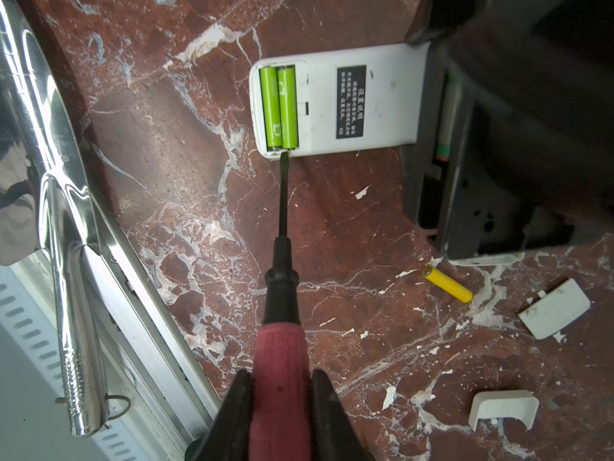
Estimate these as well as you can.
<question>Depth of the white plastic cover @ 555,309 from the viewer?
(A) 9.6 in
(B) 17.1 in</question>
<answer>(A) 9.6 in</answer>
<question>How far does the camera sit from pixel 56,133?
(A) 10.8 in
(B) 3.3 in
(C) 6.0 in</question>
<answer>(C) 6.0 in</answer>
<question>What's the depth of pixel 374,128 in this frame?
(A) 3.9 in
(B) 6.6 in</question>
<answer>(B) 6.6 in</answer>
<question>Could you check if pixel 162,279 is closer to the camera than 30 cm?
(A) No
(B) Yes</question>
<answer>(B) Yes</answer>
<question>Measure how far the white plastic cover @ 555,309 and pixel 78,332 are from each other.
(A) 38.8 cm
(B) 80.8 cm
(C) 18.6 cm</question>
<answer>(A) 38.8 cm</answer>
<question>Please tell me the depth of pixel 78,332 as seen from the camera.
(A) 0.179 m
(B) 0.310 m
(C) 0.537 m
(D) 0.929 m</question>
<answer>(A) 0.179 m</answer>
